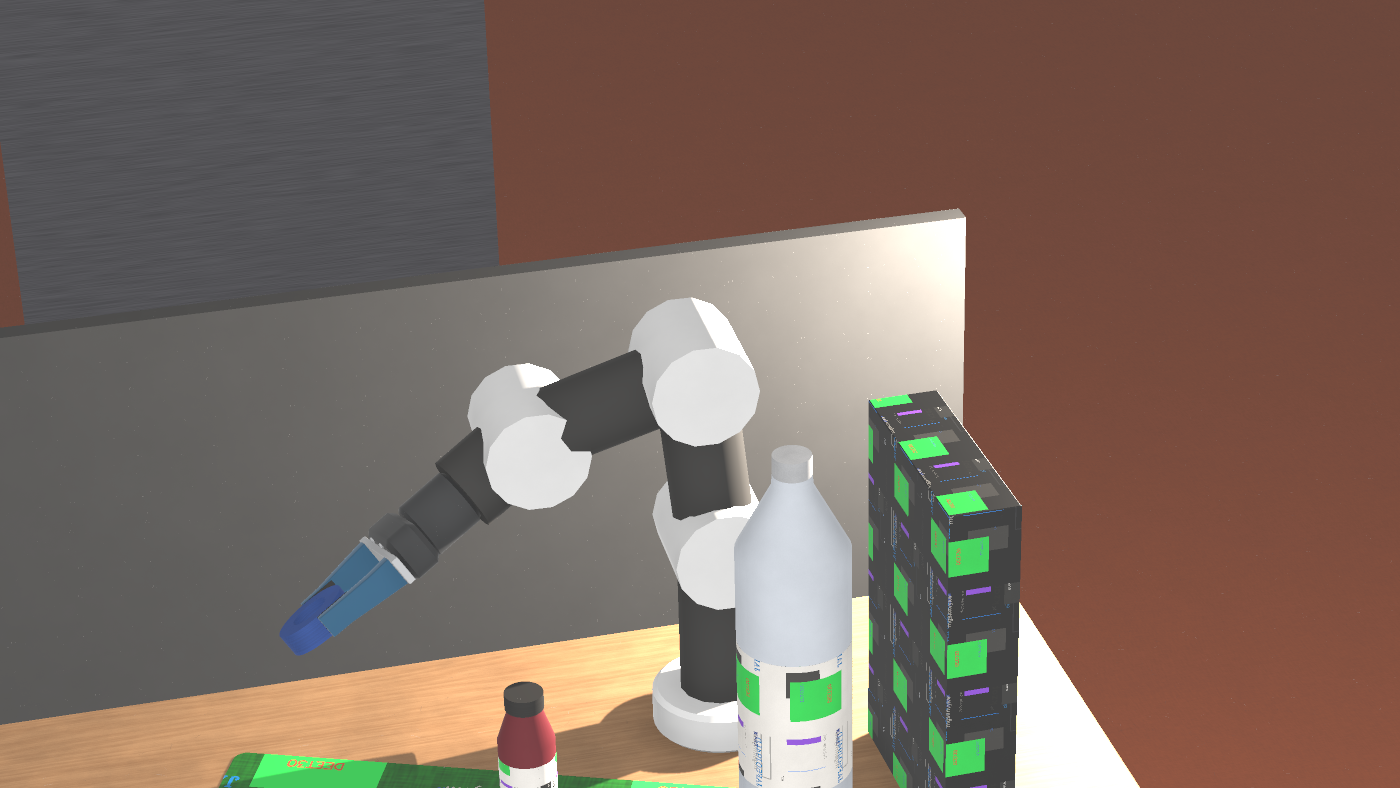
[request] What's the range from the camera to the spot at x=734, y=684 in meters? Digits only.
[reply] 2.57
[request] Which is at less depth: the spot at x=1076, y=649 or the box at pixel x=940, y=600?
[reply] box at pixel x=940, y=600
[request] Is the spot at x=752, y=41 at a shallower depth than the bottle at pixel x=526, y=740? Yes or no?
[reply] no
[request] Camera distance of the spot at x=544, y=578 in meters? Digits only.
[reply] 2.88
[request] Of the spot at x=1209, y=786 and the spot at x=80, y=339, which has the smaller depth?
[reply] spot at x=80, y=339
[request] How long would a straight line from the box at pixel x=940, y=600 to the bottle at pixel x=526, y=740 be in meters? Digits only.
[reply] 0.33
